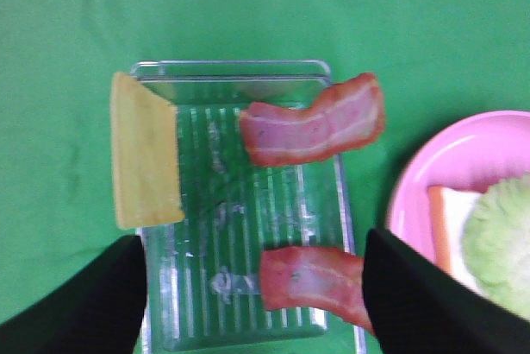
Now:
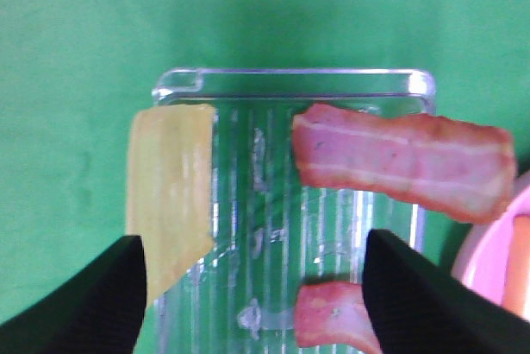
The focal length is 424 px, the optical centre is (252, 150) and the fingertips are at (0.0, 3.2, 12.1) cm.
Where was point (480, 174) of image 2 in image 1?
[364, 109]
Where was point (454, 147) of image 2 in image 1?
[347, 100]
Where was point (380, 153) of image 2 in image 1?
[307, 132]
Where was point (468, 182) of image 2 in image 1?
[360, 119]
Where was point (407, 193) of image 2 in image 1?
[328, 150]
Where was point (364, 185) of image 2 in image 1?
[299, 159]
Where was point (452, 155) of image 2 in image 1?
[347, 106]
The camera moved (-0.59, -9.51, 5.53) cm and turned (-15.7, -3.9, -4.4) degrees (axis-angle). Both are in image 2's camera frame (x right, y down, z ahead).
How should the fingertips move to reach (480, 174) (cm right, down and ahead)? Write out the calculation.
Same point in image 1: (364, 109)
Lens distortion: small
Without the rotation = (364, 109) rotated by (15.7, 3.9, 4.4) degrees = (412, -6)
Shift in y = -6 - 174 = -180 px
Pixels from centre = -6 - 150 = -156 px
Depth = (focal length * move down - pixels from centre * move ahead) / shift = (424 * (-9.51) - (-156) * 5.53) / (-180) = (-4032.24 - (-862.68)) / (-180) = -3169.56 / (-180) = 17.6 cm
Right of the camera ≈ 9.3 cm
Down from the camera ≈ 1.0 cm
Offset = (right, down, depth) - fingertips = (9.3, 1.0, 17.6) - (0.0, 3.2, 12.1) = (9.3, -2.2, 5.5) cm
If I closed now, would that point be between the fingertips? no
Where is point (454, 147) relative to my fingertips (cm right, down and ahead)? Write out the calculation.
Same point in image 1: (347, 100)
Lens distortion: small
Without the rotation = (347, 100) rotated by (15.7, 3.9, 4.4) degrees = (395, -17)
Shift in y = -17 - 147 = -164 px
Pixels from centre = -17 - 150 = -167 px
Depth = (focal length * move down - pixels from centre * move ahead) / shift = (424 * (-9.51) - (-167) * 5.53) / (-164) = (-4032.24 - (-923.51)) / (-164) = -3108.73 / (-164) = 19.0 cm
Right of the camera = (x - centre x) * depth / focal length = (454 - 252) * 19.0 / 424 = 9.1 cm
Down from the camera = (y - centre y) * depth / focal length = (147 - 150) * 19.0 / 424 = -0.1 cm
Offset = (right, down, depth) - fingertips = (9.1, -0.1, 19.0) - (0.0, 3.2, 12.1) = (9.1, -3.3, 6.9) cm
If I closed now, would that point be between the fingertips? no
